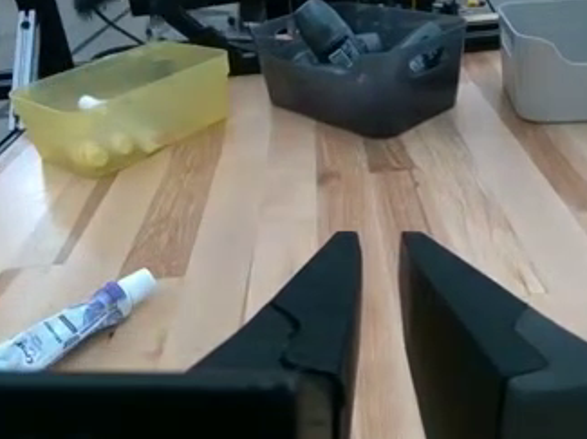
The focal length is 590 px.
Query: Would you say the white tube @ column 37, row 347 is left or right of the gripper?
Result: left
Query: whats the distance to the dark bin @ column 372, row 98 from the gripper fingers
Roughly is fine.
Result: 41 cm
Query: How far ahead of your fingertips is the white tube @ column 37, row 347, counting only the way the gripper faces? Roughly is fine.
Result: 16 cm
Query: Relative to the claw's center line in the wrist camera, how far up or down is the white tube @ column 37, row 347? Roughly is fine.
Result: 15 cm down
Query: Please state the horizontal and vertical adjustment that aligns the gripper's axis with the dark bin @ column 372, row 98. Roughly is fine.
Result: 3 cm right / 8 cm down
